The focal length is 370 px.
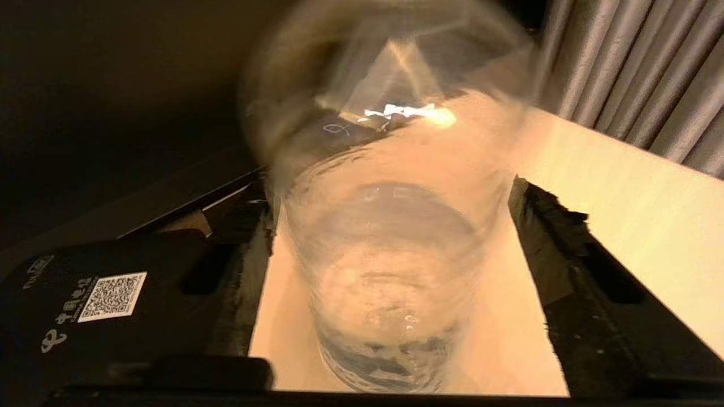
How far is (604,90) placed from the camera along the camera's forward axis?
580 millimetres

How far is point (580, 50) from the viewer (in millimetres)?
555

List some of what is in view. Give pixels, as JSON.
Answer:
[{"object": "bottle", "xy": [390, 264]}]

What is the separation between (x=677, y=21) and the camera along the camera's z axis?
46.1 cm

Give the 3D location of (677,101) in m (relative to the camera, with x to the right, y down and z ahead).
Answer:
(0.429, -0.141, 0.493)

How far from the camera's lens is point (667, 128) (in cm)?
50.5

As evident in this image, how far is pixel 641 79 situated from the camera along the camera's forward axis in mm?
526

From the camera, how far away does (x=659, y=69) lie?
501mm

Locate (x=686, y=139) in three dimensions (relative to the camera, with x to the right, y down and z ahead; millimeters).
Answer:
(437, -88, 487)

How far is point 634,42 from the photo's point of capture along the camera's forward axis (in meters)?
0.523

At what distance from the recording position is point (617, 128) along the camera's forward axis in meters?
0.583
